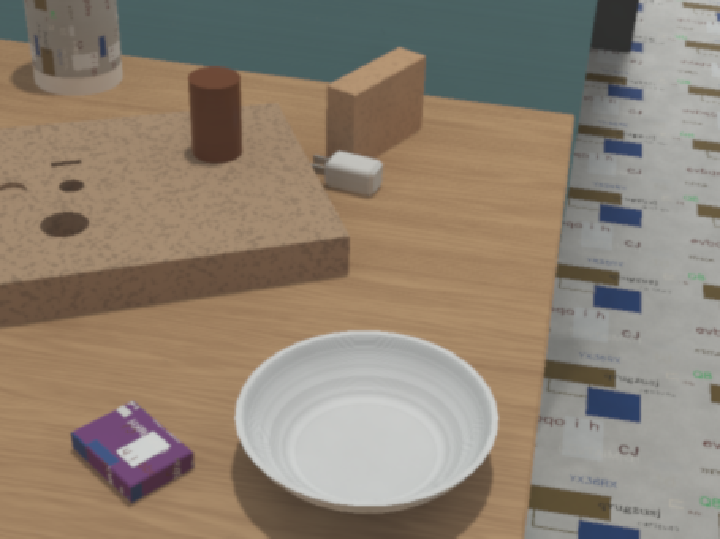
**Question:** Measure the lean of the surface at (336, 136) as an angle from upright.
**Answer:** 0 degrees.

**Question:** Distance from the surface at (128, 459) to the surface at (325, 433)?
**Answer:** 100 millimeters.

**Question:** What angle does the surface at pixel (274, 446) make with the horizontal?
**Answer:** 40 degrees.

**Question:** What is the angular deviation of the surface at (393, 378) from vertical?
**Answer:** 48 degrees.

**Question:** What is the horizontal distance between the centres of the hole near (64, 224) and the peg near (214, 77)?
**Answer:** 128 millimeters.

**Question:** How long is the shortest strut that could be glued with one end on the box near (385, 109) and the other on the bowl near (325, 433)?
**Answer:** 232 millimeters.

